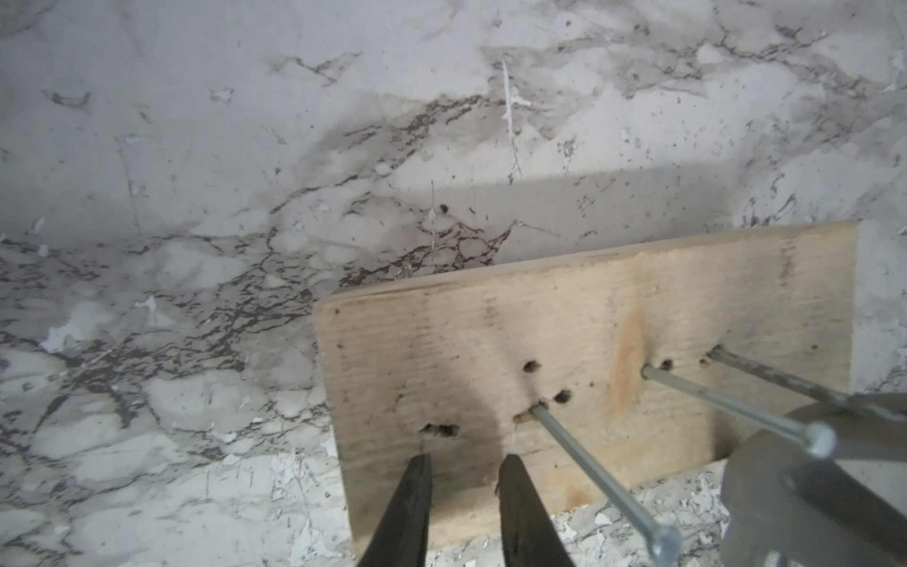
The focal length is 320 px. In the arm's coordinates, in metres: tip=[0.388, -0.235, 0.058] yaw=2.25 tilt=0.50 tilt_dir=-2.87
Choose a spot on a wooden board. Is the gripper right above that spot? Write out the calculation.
Wooden board: pixel (430, 347)
Going straight down, the gripper lands at: (458, 469)
Error right in the picture ≈ -0.009 m
Error up in the picture ≈ 0.035 m
Picture right, in the arm's axes = (cos(yaw), sin(yaw)) = (cos(2.25), sin(2.25)) = (-0.628, 0.778)
Picture up, in the arm's axes = (-sin(yaw), cos(yaw)) = (-0.778, -0.628)
Move = error right × picture right + error up × picture up = -0.009 × (-0.628, 0.778) + 0.035 × (-0.778, -0.628) = (-0.022, -0.029) m
New position = tip + move = (0.388, -0.235) + (-0.022, -0.029) = (0.366, -0.264) m
Length of the move = √((-0.022)² + (-0.029)²) = 0.036 m
Lined up (within 0.02 m)? 0.036 ≥ 0.02, so no
